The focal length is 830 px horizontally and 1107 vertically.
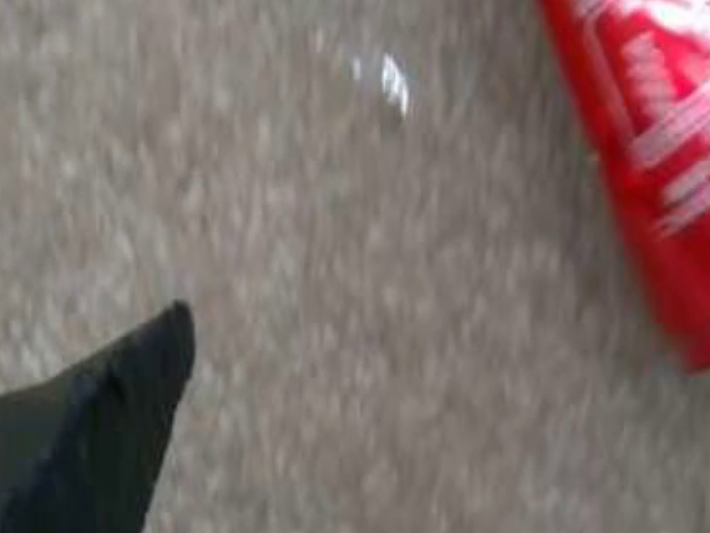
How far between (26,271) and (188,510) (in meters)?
0.043

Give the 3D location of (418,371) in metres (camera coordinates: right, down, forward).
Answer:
(0.012, 0.014, 0.149)

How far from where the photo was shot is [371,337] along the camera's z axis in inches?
5.92

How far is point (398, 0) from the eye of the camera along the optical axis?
0.539ft

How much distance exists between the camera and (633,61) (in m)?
0.137

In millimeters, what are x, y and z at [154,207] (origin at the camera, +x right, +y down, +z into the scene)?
(-35, -8, 155)

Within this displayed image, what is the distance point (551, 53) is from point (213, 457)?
8.6 cm

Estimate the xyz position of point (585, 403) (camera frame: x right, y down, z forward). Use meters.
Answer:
(0.043, 0.019, 0.148)

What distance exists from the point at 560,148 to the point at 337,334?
5.1cm

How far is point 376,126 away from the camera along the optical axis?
0.159 metres

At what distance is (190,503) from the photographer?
14.4 cm

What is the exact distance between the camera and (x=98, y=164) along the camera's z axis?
0.157 m

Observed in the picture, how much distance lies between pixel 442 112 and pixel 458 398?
0.042m

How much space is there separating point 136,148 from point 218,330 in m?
0.030

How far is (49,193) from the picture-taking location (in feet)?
0.510

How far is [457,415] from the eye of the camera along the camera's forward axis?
148 millimetres

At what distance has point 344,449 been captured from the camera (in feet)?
0.479
